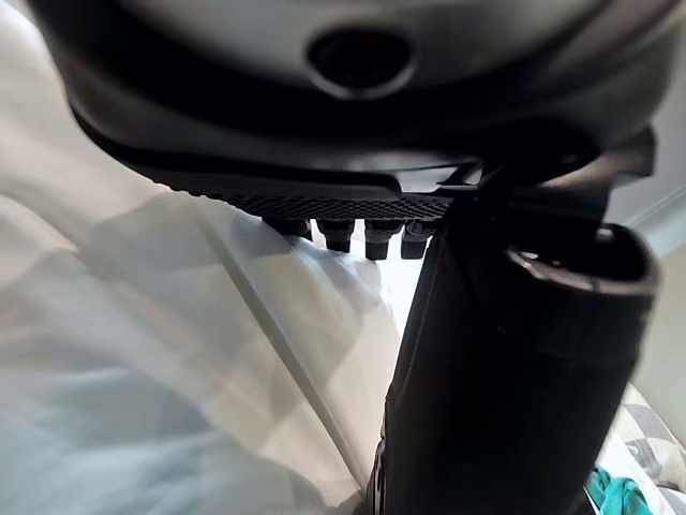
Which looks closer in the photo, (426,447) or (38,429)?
(426,447)

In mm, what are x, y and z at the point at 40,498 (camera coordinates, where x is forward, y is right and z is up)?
(81, -83, -58)

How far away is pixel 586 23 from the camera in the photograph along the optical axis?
3.6 centimetres

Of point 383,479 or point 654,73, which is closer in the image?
point 654,73

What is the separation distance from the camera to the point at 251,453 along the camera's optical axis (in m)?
0.127

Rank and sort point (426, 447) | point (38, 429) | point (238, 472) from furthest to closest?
point (238, 472), point (38, 429), point (426, 447)

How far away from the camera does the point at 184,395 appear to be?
121mm

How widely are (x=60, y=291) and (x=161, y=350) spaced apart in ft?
0.126

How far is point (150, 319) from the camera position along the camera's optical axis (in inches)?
5.06

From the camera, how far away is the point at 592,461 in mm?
51

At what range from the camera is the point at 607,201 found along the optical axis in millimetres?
51

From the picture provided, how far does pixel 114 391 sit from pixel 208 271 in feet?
0.212

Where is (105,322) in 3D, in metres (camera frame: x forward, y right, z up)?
(0.116, -0.090, -0.017)

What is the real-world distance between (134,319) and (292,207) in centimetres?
8.6

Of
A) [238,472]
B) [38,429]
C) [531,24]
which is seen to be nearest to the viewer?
[531,24]

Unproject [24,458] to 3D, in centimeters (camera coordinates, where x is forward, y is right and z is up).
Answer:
(8.2, -8.7, -4.8)

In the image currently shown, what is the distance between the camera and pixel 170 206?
15.7 cm

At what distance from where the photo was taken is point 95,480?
3.53 inches

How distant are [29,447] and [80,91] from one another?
9.4cm

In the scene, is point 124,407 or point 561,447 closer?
point 561,447

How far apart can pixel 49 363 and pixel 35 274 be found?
34 mm

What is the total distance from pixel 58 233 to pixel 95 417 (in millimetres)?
73

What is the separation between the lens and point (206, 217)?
15.4 centimetres
